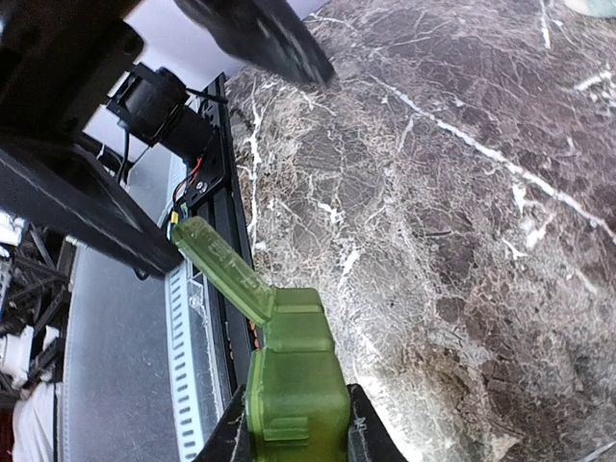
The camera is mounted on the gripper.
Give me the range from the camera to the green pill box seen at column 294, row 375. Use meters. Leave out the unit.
0.078

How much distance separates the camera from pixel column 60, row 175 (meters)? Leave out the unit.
0.084

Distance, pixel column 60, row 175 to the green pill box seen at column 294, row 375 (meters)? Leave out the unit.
0.091

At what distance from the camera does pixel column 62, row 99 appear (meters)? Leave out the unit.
0.094

